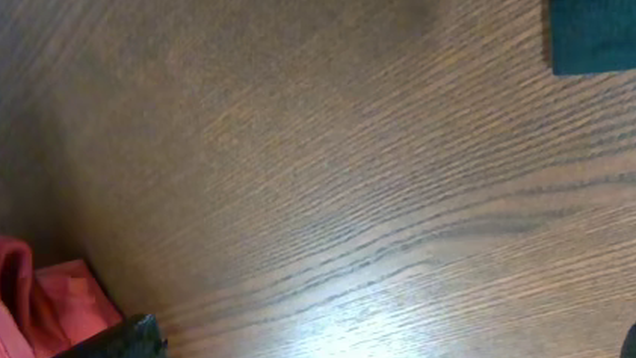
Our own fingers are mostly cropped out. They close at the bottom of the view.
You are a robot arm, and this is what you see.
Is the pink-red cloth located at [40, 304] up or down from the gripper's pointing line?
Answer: down
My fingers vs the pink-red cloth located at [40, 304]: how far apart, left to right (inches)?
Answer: left by 9.0 in
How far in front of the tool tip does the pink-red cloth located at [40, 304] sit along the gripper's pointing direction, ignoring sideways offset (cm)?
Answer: roughly 17.2 cm
